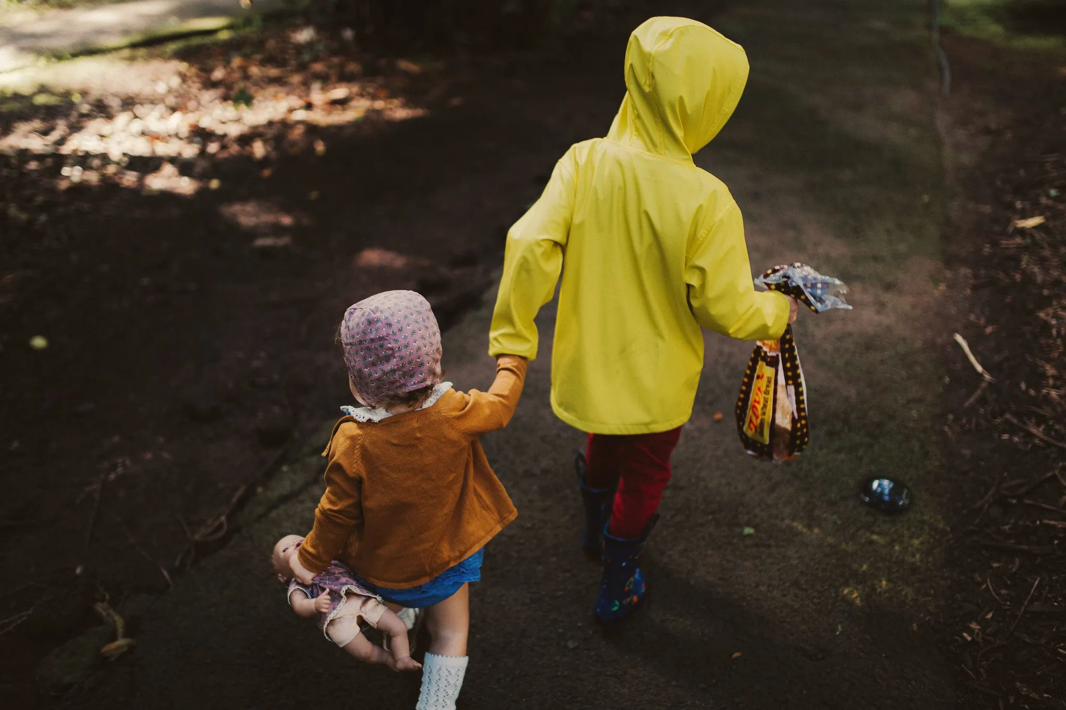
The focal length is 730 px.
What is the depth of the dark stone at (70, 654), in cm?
240.6
